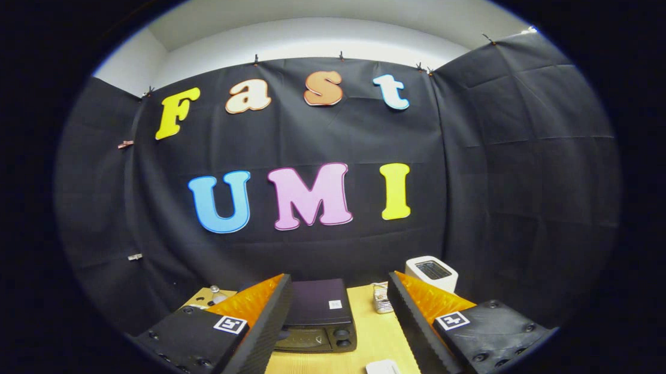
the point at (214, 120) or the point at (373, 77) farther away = point at (373, 77)
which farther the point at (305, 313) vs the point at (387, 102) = point at (387, 102)
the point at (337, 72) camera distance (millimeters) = 933
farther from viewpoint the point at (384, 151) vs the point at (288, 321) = point at (384, 151)
